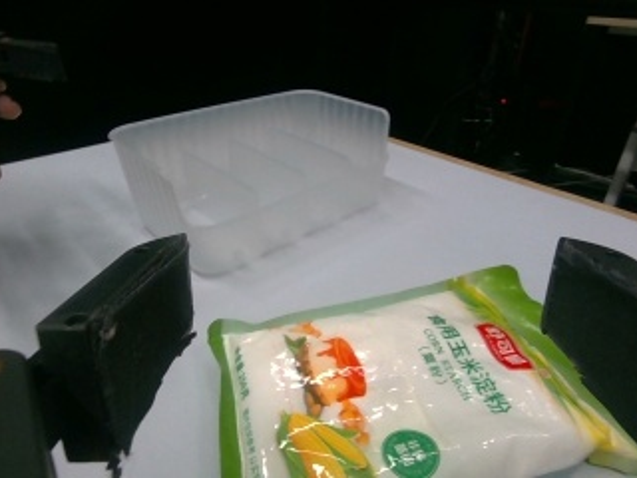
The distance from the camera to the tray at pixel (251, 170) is 42cm.
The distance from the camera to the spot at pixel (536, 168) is 209cm.
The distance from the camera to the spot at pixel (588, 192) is 187cm.
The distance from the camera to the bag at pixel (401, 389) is 22cm.
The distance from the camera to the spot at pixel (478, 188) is 50cm.
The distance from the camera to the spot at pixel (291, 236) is 38cm.
